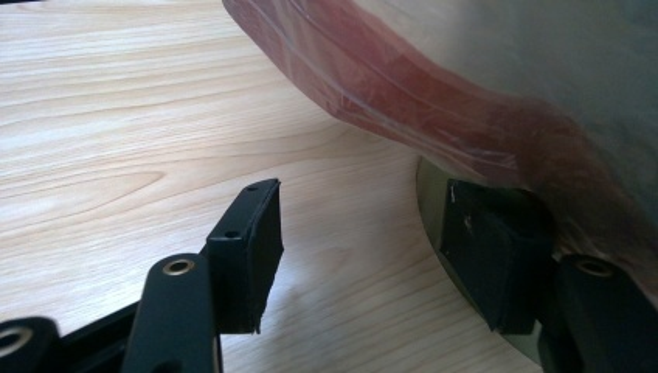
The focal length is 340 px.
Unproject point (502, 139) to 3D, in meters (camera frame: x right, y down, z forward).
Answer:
(0.039, -0.011, 0.076)

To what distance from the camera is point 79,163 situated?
154mm

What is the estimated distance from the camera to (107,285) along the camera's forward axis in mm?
125

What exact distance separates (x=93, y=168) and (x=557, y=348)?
0.18 meters

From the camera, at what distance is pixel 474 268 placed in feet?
0.27

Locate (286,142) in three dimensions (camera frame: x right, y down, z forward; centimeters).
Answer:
(-2.2, -2.3, 17.0)

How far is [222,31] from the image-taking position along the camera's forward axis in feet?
0.72

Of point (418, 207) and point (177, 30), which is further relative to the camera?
point (177, 30)

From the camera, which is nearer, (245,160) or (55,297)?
(55,297)

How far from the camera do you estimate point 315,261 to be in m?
0.14

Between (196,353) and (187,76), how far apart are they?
17.9cm

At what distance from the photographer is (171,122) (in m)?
0.17

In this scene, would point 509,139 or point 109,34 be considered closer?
point 509,139

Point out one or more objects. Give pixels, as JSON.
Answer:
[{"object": "reddish bag film", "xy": [435, 100]}]

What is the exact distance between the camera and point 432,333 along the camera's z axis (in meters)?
0.12

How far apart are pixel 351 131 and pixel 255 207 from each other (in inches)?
4.07

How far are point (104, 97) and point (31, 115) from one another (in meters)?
0.03

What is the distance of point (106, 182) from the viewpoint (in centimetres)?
15.0
